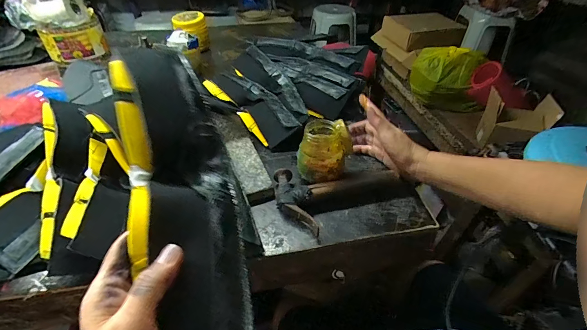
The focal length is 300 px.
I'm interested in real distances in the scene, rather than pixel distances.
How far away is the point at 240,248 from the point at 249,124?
381mm

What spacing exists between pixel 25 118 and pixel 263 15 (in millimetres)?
1655

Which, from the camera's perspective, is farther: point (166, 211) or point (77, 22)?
point (77, 22)

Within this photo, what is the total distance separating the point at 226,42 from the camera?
984 millimetres

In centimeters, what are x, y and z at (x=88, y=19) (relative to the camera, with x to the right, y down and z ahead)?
(-56.8, -40.5, 84.2)

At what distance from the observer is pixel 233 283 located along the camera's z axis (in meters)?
0.219

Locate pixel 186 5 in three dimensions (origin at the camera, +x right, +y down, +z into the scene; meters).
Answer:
(-0.800, -1.191, 2.265)

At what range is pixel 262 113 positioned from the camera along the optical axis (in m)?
0.581

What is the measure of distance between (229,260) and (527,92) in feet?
5.677

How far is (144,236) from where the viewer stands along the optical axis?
0.227 metres

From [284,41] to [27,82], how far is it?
638 millimetres

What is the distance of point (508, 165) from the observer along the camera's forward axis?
384 millimetres

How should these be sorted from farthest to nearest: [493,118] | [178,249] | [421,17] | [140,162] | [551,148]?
[421,17], [493,118], [551,148], [140,162], [178,249]

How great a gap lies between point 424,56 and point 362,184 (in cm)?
84.7

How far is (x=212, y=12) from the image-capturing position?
233.8 centimetres

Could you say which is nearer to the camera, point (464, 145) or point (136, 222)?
point (136, 222)

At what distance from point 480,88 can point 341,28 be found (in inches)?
46.32

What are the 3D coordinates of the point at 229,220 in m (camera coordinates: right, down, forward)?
(-0.053, 0.046, 0.249)

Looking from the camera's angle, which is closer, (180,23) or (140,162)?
(140,162)

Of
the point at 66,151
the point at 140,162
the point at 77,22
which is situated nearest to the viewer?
the point at 140,162

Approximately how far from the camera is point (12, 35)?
0.830m

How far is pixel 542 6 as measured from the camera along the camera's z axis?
155.1cm

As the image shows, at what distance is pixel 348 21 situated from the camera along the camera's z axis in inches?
74.77
